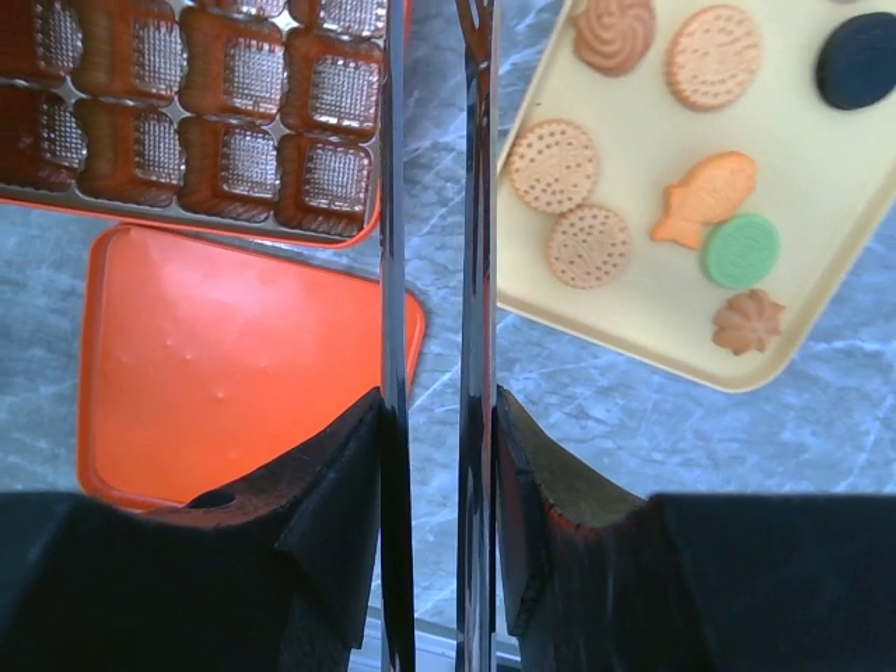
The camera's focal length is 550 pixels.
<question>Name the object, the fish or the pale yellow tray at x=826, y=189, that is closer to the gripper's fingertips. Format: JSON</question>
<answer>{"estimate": "fish"}</answer>
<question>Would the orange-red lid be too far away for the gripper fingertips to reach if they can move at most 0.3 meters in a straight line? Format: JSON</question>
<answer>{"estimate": false}</answer>
